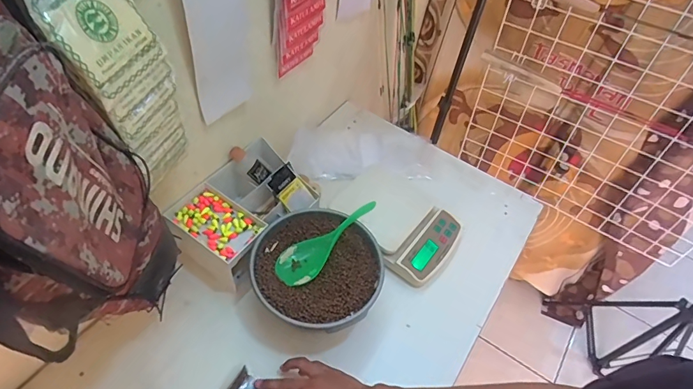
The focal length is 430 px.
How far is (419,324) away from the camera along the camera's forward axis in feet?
2.346

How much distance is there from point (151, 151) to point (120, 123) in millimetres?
64

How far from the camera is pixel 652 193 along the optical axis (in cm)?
100.2

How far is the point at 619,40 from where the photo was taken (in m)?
0.895

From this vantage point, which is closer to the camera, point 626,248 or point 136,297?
point 136,297

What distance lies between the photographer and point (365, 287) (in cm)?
64.5

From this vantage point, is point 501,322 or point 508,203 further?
point 501,322

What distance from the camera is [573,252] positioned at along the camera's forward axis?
1.335 metres

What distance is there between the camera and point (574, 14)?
2.800 ft

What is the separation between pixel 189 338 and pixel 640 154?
3.204 ft

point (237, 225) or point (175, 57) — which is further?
point (237, 225)

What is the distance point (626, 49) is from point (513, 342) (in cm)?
93.2

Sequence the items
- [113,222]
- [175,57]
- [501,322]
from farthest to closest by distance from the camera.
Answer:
1. [501,322]
2. [175,57]
3. [113,222]

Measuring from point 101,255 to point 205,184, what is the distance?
0.345 m

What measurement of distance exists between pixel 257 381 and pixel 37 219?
16.10 inches

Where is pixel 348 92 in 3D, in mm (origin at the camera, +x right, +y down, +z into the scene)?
(5, -232, 983)

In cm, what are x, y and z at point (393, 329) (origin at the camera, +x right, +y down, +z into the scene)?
(7.7, 22.1, 71.0)

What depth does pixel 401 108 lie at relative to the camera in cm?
103.0

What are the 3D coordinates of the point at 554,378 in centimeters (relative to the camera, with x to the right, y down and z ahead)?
(64.6, 57.3, 135.0)

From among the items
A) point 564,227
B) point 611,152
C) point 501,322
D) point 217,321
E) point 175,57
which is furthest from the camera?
point 501,322

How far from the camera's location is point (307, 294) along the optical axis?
2.079 feet

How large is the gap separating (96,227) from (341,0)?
646mm

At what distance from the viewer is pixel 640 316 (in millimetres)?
1213
